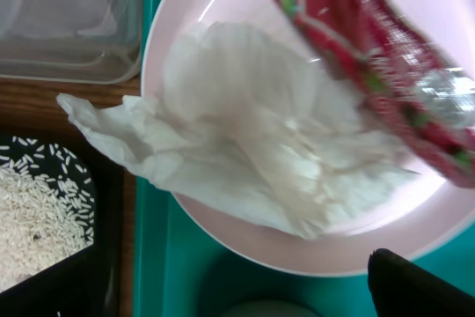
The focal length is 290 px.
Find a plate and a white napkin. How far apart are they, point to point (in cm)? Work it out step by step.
Plate: at (430, 210), depth ≈ 15.4 cm
White napkin: at (251, 140), depth ≈ 14.7 cm
Gap across the image ≈ 10.5 cm
Depth gap = 15.4 − 14.7 = 0.7 cm
Total distance = √(gap across the image² + depth gap²) = √(10.5² + 0.7²) = 10.5 cm
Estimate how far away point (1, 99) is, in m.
0.175
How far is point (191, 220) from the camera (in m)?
0.182
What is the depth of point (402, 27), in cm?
11.5
